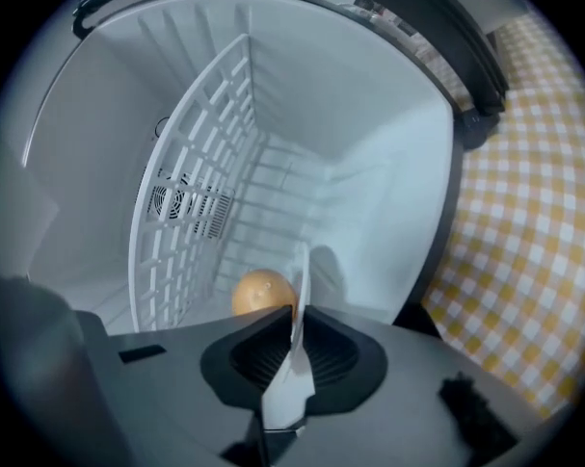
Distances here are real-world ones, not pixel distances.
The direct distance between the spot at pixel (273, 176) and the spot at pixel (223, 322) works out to 221 millimetres.
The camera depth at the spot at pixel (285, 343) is 95 millimetres.
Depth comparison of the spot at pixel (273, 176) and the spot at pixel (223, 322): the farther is the spot at pixel (273, 176).
